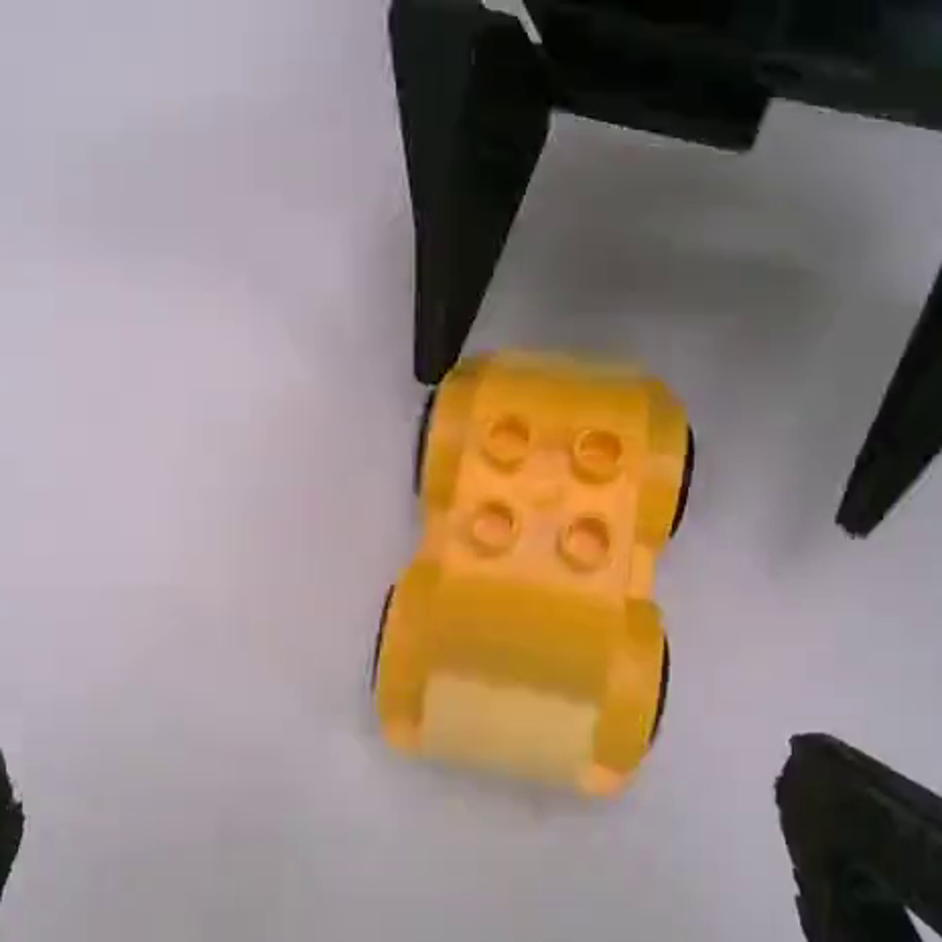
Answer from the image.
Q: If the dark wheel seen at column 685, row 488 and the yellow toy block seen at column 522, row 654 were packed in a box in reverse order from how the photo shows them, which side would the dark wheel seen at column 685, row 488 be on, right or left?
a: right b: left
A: b: left
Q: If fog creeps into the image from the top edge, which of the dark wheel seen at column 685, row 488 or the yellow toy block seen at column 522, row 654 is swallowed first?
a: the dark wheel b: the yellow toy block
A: a: the dark wheel
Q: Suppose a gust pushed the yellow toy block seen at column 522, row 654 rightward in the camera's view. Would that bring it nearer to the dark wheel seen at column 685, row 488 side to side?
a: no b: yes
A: b: yes
